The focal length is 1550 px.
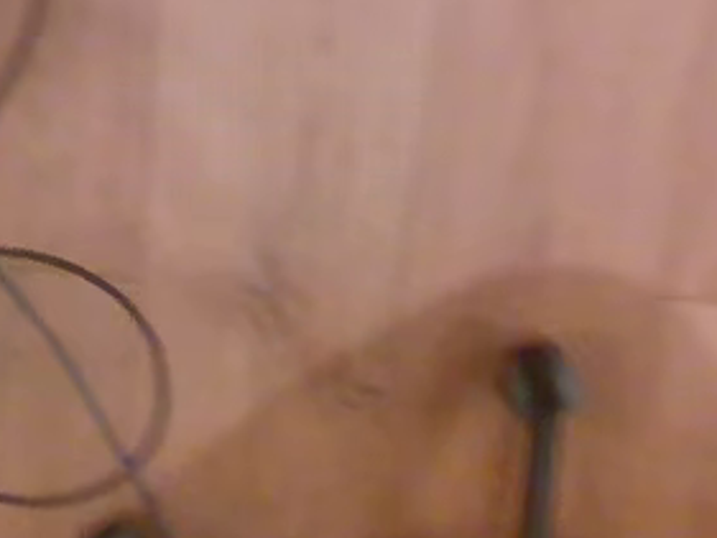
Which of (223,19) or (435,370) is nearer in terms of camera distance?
(223,19)

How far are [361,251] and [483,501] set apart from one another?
0.194m

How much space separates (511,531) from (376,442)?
111 millimetres

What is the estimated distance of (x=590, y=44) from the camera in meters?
0.912

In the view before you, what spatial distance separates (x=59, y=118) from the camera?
93.5cm

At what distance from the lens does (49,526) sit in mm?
1062

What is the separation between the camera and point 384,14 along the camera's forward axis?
2.960ft

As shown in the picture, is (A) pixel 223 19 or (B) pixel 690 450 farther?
(B) pixel 690 450

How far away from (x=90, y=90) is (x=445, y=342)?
0.893ft

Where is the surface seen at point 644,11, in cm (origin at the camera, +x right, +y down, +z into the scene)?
(16.2, -14.6, 90.2)

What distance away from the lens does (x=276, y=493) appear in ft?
3.369

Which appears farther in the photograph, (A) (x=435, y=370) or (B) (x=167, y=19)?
(A) (x=435, y=370)

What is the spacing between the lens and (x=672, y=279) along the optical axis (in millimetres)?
971

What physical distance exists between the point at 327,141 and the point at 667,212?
0.210 meters

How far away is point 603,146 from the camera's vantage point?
939 millimetres

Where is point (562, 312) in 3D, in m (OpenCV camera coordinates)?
(0.127, 0.027, 0.980)

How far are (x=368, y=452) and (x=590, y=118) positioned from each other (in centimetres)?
26.0

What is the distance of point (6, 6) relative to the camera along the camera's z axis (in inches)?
35.73

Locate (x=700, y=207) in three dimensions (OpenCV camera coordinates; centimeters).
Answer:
(20.5, -3.7, 95.4)

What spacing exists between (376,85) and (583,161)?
13.3 cm

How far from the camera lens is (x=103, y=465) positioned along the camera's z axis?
104.5cm
